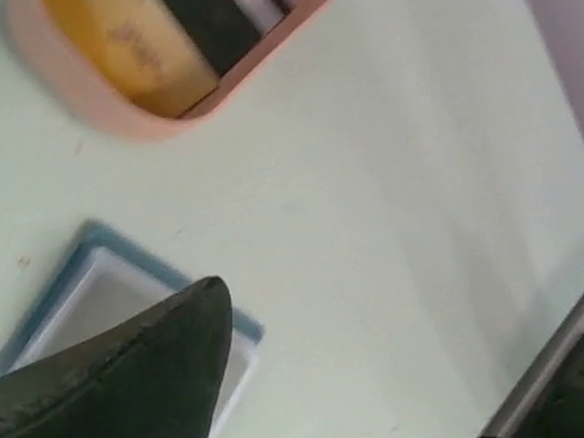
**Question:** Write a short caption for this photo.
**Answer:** Two containers on a pale tabletop

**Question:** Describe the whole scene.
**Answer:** A pale, slightly marked surface is seen at a tilted angle, with a pink-rimmed container holding yellow and black items at the top left. At the lower left, a dark gripper finger partly covers a white object with a blue-grey rim. Another dark part of the gripper shows at the bottom right corner.

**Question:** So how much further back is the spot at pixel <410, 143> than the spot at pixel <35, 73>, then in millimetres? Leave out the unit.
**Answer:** 147

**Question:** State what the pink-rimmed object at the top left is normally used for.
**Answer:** Holding small items

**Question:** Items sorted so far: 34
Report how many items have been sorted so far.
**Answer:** 34 items have been sorted so far.

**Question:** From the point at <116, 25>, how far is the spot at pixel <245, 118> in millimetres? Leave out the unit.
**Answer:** 84

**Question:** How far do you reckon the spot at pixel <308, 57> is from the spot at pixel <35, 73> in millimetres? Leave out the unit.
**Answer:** 167

